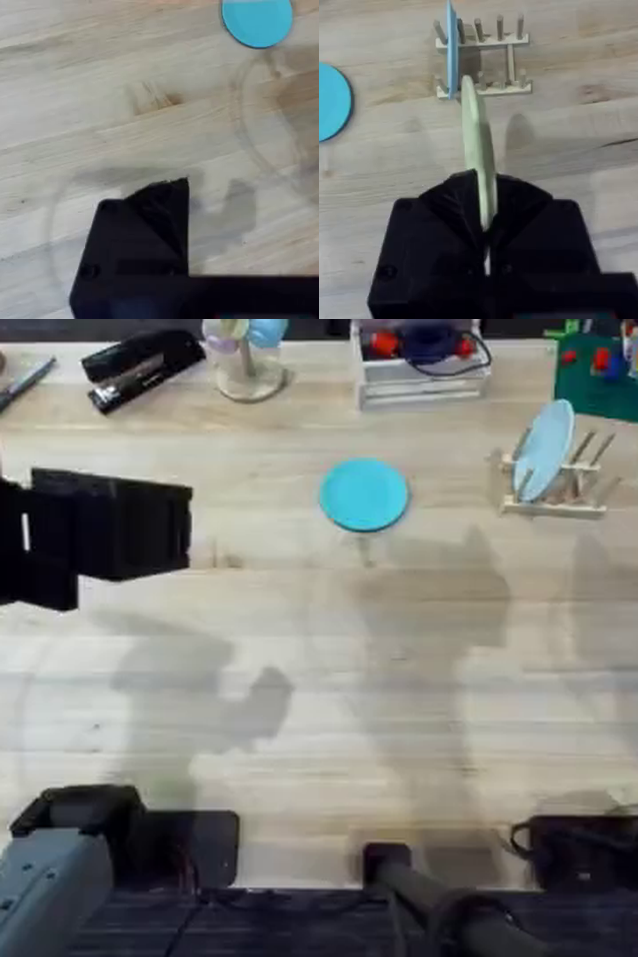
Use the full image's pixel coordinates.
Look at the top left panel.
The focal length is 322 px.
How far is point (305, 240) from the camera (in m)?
0.50
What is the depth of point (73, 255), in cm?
44.2
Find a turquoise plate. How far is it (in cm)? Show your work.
Position in the image: (258, 20)
Edge pixels: (222, 24), (292, 24)
Size in pixels = 292 − 222 = 70 px
True size ≈ 11.3 cm
Distance = focal length × true size / size in pixels = 322 × 11.3 / 70 = 52.0 cm
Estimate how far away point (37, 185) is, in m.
0.44
